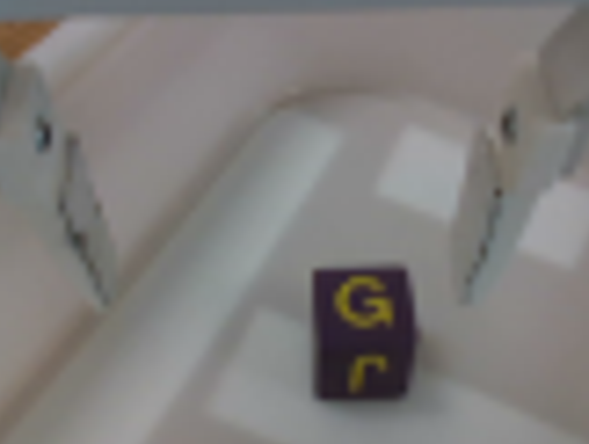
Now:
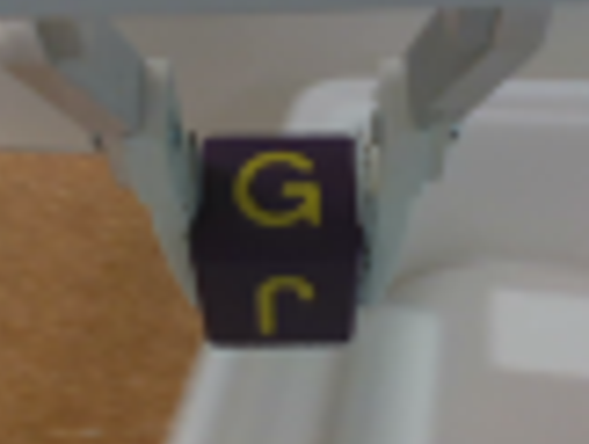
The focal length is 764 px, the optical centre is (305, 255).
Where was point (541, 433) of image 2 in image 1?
[392, 262]
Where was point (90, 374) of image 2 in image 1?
out of view
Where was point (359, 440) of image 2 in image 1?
[214, 219]
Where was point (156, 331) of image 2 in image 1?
hidden
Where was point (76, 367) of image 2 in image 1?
out of view
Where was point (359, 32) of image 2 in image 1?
out of view
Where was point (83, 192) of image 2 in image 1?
out of view
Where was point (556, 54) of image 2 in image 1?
out of view
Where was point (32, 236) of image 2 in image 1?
out of view
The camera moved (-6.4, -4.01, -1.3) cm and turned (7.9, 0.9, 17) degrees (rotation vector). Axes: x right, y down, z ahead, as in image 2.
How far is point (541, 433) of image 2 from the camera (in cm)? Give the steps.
Match in image 1: (392, 262)
Lens distortion: small
With the camera's turn undone = (392, 262) rotated by (-7.9, -0.9, -17) degrees = (395, 342)
Disparity in x = 395 - 541 = -146 px
Pixels from centre = 395 - 305 = 90 px
Depth = (focal length * move right - pixels from centre * move ahead) / disparity = (764 * (-6.4) - 90 * (-1.3)) / (-146) = (-4889.6 - (-117)) / (-146) = -4772.6 / (-146) = 32.7 cm
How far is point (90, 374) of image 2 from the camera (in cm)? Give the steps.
Match in image 1: out of view, so can't triangulate
Estimated depth ~ 39.4 cm
